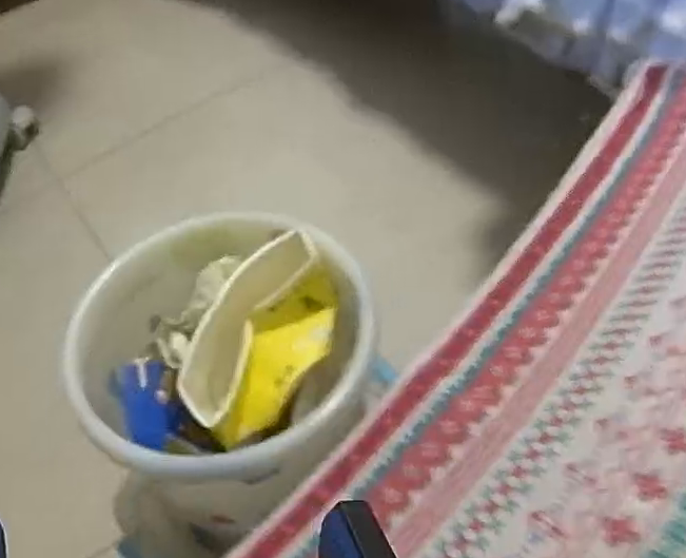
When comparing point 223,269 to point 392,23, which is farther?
point 392,23

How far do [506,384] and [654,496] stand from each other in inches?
4.00

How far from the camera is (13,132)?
112.5 cm

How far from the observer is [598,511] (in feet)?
1.056

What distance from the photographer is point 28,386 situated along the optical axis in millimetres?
797

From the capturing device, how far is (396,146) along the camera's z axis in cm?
103.6

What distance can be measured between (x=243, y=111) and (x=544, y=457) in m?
0.908

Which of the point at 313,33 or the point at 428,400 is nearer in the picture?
the point at 428,400

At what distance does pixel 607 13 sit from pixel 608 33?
1.7 centimetres

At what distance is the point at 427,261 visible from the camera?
884mm

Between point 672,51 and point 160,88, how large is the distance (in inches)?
37.06

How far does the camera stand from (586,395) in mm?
366

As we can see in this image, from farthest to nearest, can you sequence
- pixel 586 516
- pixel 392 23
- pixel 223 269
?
pixel 392 23 > pixel 223 269 > pixel 586 516

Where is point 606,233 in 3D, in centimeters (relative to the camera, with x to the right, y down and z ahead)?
(17.3, -2.9, 44.0)

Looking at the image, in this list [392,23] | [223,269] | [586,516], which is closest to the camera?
[586,516]

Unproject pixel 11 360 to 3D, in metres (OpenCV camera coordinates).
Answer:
(-0.418, 0.104, 0.828)

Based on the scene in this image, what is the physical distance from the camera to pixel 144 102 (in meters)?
1.192

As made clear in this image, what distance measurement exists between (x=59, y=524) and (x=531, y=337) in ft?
1.759

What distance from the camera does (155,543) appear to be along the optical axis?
51.9cm

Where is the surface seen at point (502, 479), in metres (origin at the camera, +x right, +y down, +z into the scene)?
(0.082, 0.096, 0.339)

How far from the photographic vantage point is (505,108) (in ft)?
3.527

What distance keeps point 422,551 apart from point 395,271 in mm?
575

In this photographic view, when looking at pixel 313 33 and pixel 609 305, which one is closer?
pixel 609 305
